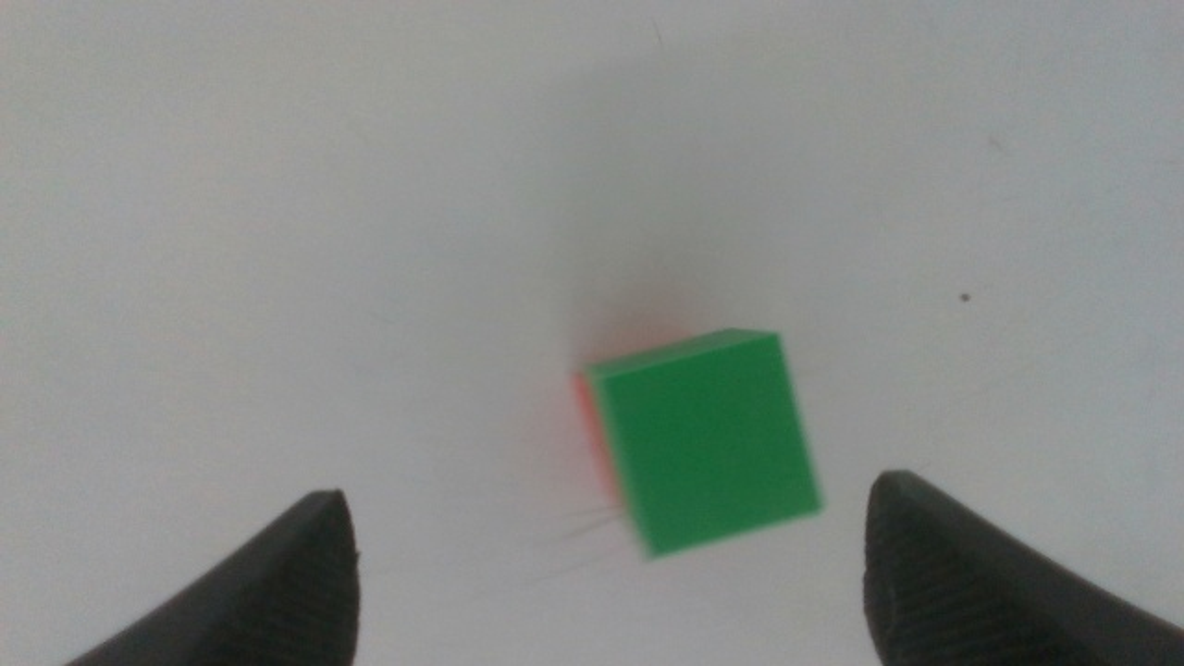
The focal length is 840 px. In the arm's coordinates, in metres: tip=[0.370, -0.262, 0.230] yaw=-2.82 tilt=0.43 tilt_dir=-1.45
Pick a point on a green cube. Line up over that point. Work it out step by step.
Green cube: pixel (709, 441)
Spot straight below the gripper: (564, 434)
Gap right in the picture ≈ 0.031 m
Gap up in the picture ≈ 0.005 m
Picture right, in the arm's axes = (cos(yaw), sin(yaw)) = (cos(-2.82), sin(-2.82)) = (-0.949, -0.316)
Picture up, in the arm's axes = (-sin(yaw), cos(yaw)) = (0.316, -0.949)
Move = gap right · picture right + gap up · picture up = 0.031 · (-0.949, -0.316) + 0.005 · (0.316, -0.949) = (-0.028, -0.015) m
Target = tip + move = (0.370, -0.262) + (-0.028, -0.015) = (0.342, -0.277) m
Length of the move = √((-0.028)² + (-0.015)²) = 0.032 m
Lined up already (within 0.02 m)? 0.032 ≥ 0.02, so no
